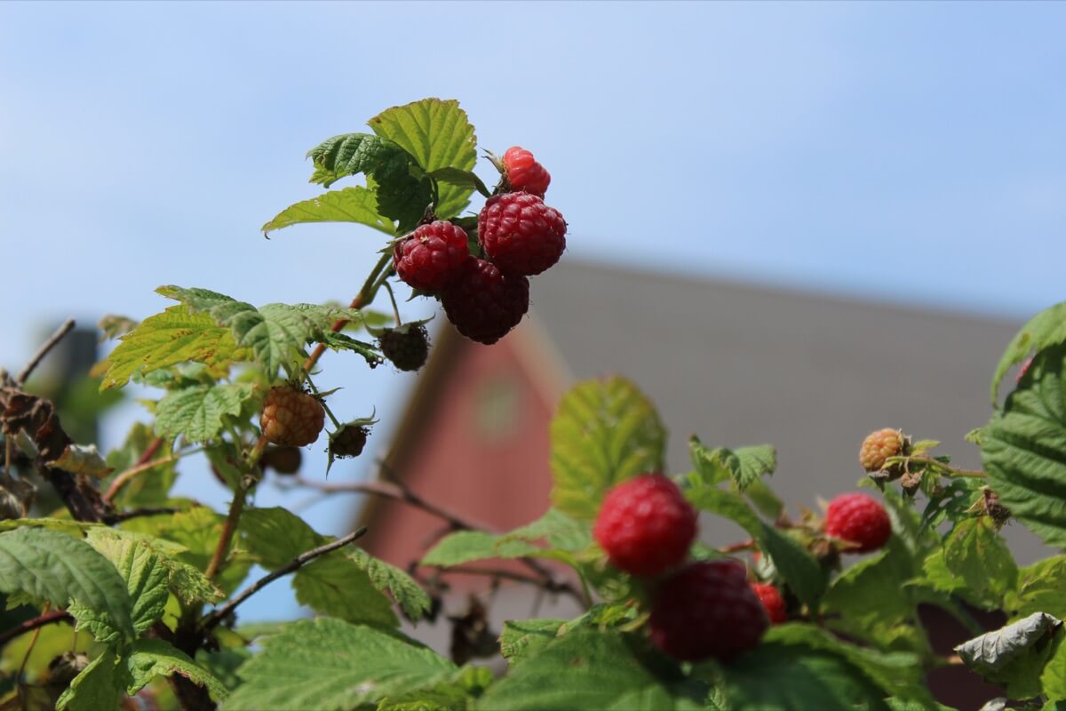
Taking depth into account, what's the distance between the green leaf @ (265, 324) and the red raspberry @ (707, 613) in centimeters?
11
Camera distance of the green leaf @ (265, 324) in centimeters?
35
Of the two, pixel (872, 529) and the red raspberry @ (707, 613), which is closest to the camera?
red raspberry @ (707, 613)
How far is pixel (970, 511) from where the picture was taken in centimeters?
39
